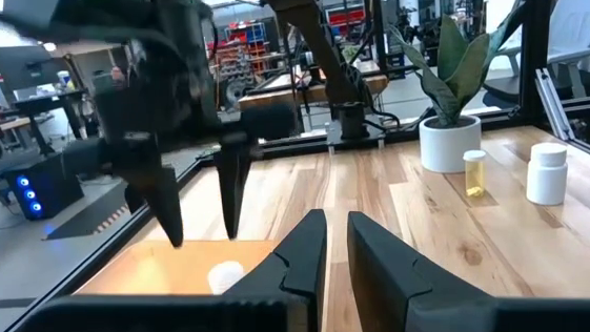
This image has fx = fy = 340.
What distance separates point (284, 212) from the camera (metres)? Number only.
0.557
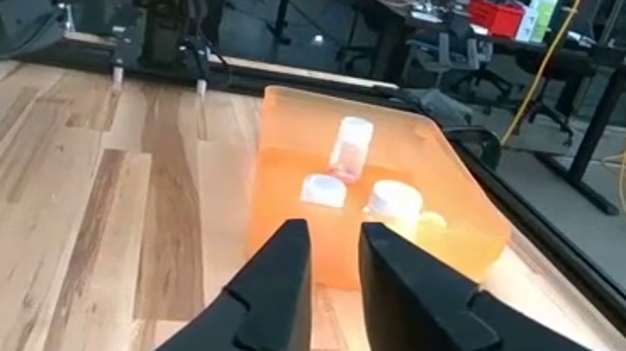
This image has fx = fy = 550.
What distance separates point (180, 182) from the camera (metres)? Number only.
0.492
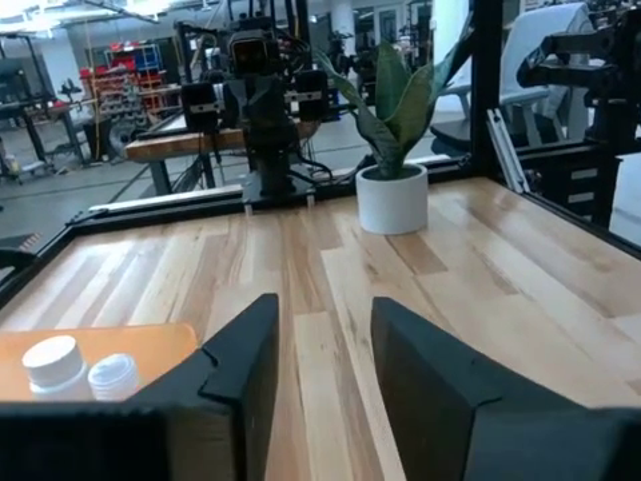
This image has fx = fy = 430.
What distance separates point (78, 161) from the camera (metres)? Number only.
4.693
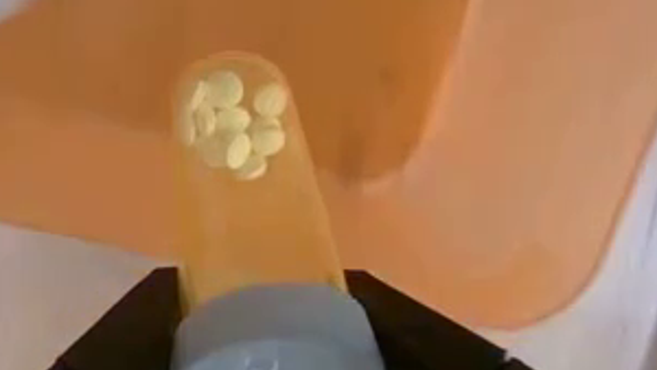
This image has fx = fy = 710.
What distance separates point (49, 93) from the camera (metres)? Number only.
0.168
